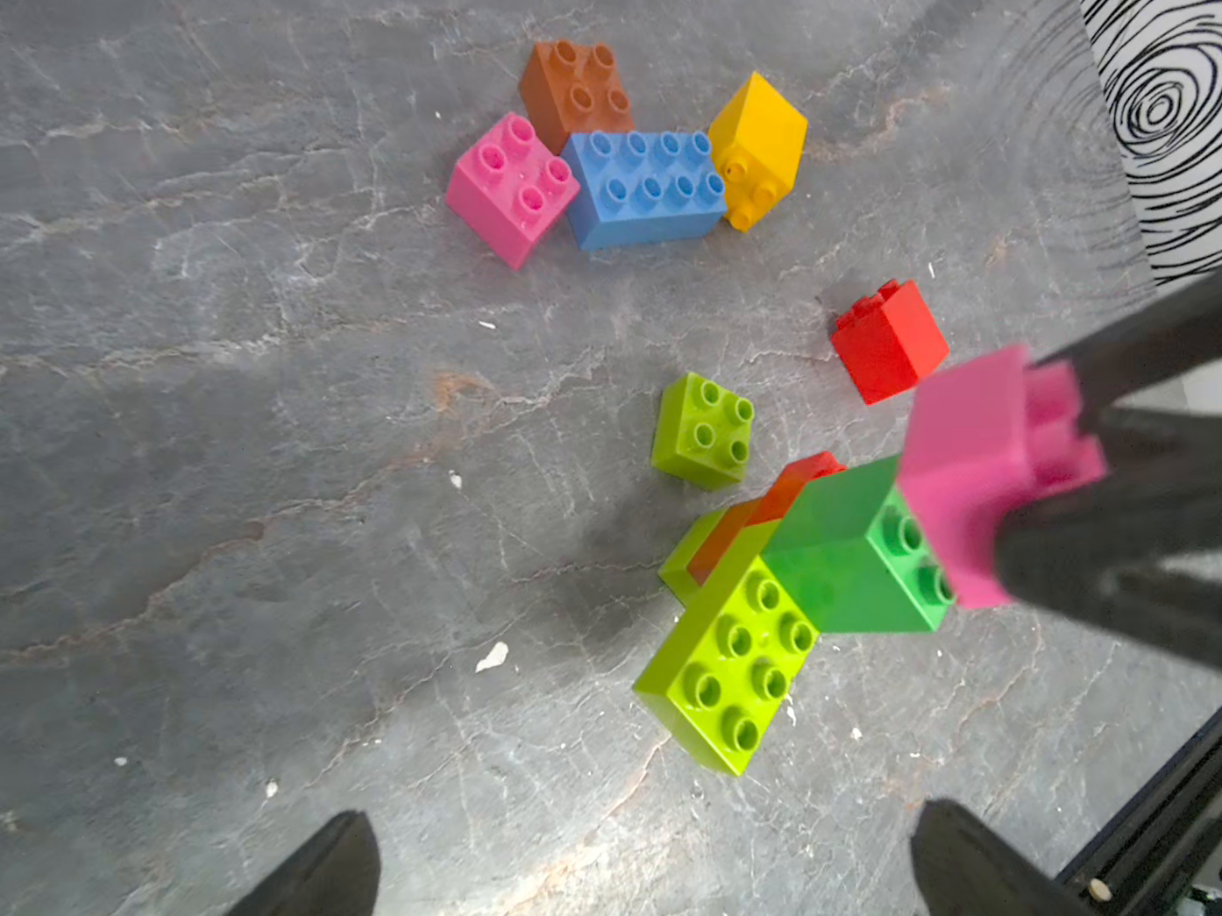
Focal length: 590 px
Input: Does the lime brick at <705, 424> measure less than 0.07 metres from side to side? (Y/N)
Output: Y.
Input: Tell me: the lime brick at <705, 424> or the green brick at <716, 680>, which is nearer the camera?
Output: The green brick is the nearer one.
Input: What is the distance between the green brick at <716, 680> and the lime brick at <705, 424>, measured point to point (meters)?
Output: It's about 0.092 metres.
